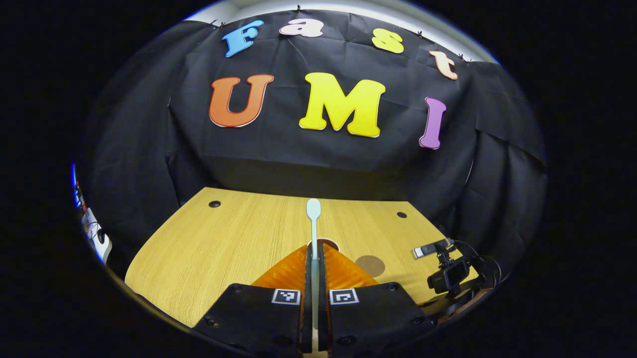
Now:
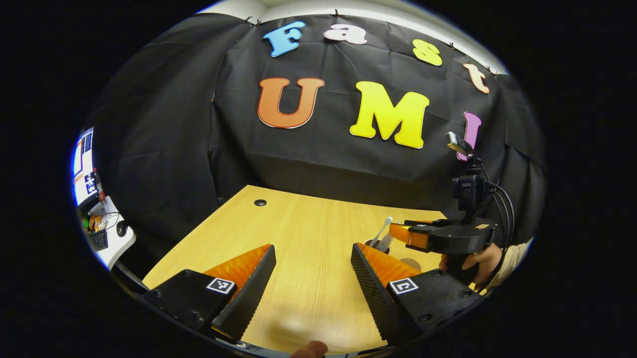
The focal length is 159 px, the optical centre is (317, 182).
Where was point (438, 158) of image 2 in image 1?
[398, 146]
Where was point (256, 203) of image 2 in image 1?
[210, 204]
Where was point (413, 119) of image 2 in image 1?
[367, 107]
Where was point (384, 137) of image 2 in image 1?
[336, 128]
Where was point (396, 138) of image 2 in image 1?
[349, 128]
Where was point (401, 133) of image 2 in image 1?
[355, 122]
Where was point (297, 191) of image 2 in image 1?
[252, 190]
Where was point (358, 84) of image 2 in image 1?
[307, 76]
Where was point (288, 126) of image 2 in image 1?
[237, 124]
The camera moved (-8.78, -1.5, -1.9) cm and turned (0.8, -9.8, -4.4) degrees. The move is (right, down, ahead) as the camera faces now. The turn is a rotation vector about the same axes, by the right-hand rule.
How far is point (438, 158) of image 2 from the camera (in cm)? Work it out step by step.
In image 1: (398, 146)
Lens distortion: too large to triangulate
Depth ≈ 60.0 cm
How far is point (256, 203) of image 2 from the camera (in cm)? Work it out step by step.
In image 1: (210, 204)
Lens distortion: too large to triangulate
Depth ≈ 61.6 cm
